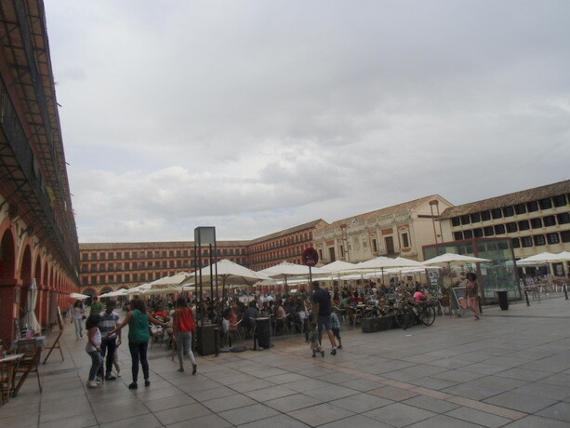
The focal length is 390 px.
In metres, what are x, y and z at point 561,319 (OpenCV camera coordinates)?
(7.56, 2.89, 10.76)

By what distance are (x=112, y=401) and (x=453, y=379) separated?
4900 millimetres

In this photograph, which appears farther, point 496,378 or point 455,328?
point 455,328

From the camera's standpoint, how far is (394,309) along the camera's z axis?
12.0 m

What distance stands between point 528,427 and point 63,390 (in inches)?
267

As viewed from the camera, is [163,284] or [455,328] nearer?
[455,328]

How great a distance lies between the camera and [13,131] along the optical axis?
7.40 metres

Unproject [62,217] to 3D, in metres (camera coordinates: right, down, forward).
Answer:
(-10.98, 0.16, 19.41)

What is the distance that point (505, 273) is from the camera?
17156mm

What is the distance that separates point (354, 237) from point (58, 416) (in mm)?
49849

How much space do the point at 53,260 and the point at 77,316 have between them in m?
8.17

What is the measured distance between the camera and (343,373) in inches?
255

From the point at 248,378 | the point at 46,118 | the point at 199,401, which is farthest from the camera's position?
the point at 46,118

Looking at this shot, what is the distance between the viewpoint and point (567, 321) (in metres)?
10.3

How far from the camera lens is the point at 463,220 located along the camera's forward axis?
44.2 m

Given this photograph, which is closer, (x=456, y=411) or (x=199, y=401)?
(x=456, y=411)

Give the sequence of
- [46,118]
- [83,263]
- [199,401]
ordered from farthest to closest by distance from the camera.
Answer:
[83,263], [46,118], [199,401]

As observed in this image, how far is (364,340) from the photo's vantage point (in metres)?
10.0

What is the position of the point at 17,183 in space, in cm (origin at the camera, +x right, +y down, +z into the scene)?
(-605, -68, 887)

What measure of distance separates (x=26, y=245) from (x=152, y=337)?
16.5 ft

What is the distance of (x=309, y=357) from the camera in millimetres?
8148

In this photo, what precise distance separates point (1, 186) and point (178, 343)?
209 inches

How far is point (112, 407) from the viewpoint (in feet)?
17.6
